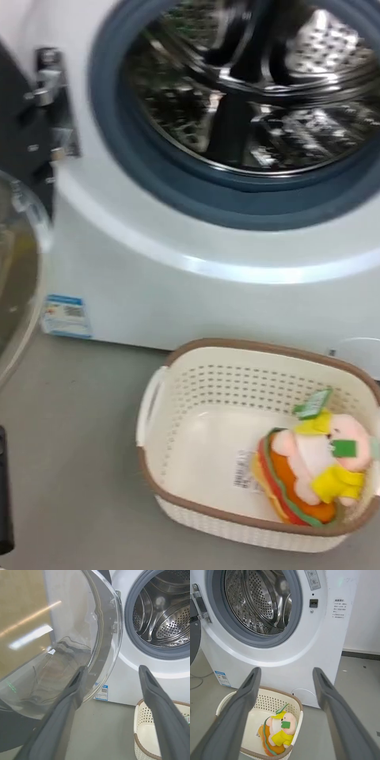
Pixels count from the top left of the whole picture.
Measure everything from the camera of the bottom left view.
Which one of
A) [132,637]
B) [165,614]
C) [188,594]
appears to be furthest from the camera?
[165,614]

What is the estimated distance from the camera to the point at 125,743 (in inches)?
20.78

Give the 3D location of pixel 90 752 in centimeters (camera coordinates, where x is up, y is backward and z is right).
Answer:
(-34.6, -51.8, -1.9)

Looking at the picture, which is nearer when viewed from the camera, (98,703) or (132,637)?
(132,637)

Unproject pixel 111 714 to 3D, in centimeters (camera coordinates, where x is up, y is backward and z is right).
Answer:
(-25.2, -65.2, 8.0)

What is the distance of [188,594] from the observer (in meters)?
0.595

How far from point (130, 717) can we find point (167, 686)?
0.786ft

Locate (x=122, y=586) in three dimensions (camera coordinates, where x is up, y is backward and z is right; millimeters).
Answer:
(252, -397, 87)

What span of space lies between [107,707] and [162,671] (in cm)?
34.8

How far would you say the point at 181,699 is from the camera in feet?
1.731

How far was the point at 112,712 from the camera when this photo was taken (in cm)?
66.2

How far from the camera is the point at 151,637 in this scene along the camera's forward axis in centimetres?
79.2

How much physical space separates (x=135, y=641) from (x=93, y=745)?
0.456 m

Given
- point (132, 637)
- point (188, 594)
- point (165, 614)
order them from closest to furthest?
point (132, 637) < point (188, 594) < point (165, 614)

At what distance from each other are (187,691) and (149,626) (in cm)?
45.4

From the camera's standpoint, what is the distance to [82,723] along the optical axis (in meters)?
0.635

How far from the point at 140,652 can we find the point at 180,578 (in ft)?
1.474

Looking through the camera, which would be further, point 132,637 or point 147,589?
point 147,589

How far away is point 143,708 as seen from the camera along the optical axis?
1.710 ft

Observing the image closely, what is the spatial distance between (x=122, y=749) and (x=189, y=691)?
0.368m

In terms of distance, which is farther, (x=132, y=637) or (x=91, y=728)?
(x=91, y=728)

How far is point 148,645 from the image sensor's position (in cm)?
47.5

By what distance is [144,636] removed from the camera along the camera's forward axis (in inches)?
32.11
